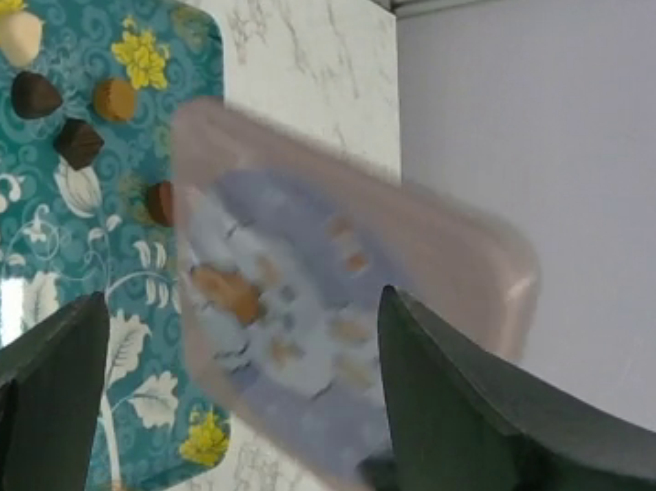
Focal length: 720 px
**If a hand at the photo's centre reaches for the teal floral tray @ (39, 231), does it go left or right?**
Left

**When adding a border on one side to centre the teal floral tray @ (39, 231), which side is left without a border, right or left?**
Right

